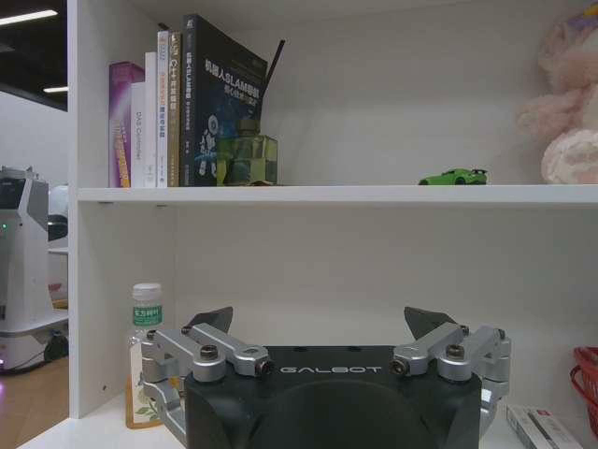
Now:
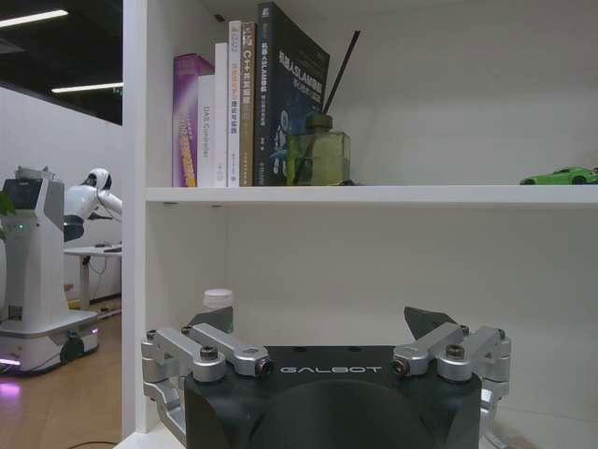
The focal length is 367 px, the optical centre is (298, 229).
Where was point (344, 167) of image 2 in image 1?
[267, 169]
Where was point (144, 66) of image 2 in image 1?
[75, 75]
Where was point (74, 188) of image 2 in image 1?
[59, 188]
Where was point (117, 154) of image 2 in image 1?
hidden
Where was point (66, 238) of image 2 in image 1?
[51, 238]
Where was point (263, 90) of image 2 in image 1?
[187, 96]
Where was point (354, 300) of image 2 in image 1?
[291, 295]
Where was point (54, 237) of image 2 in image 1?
[38, 236]
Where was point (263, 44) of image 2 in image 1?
[188, 53]
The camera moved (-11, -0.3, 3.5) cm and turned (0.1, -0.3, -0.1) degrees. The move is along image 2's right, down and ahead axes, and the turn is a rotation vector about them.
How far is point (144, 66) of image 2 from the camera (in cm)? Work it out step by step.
In image 1: (75, 75)
Lens distortion: small
Without the rotation = (75, 75) rotated by (-0.1, 0.3, 0.1) degrees = (78, 76)
Disparity in x = 78 − 144 = -66 px
Pixels from centre = 78 − 298 = -220 px
Depth = (focal length × move right − pixels from centre × move ahead) ÷ disparity = (367 × (-11) − (-220) × 3.5) ÷ (-66) = (-4037 − (-770)) ÷ (-66) = -3267 ÷ (-66) = 49.5 cm
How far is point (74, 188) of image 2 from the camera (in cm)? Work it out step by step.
In image 1: (59, 188)
Lens distortion: small
Without the rotation = (59, 188) rotated by (-0.1, 0.3, 0.1) degrees = (62, 188)
Disparity in x = 62 − 74 = -12 px
Pixels from centre = 62 − 298 = -236 px
Depth = (focal length × move right − pixels from centre × move ahead) ÷ disparity = (367 × (-11) − (-236) × 3.5) ÷ (-12) = (-4037 − (-826)) ÷ (-12) = -3211 ÷ (-12) = 267.6 cm
